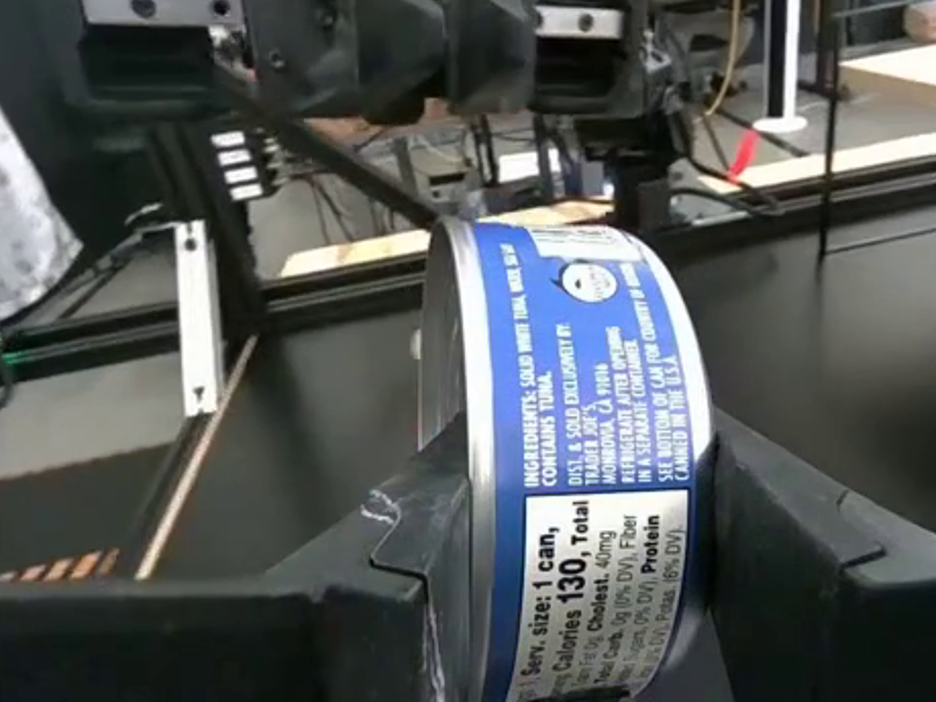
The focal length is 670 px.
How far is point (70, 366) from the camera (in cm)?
55.6
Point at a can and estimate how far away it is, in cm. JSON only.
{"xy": [561, 345], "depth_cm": 9.0}
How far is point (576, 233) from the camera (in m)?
0.109
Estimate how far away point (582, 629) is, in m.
0.085
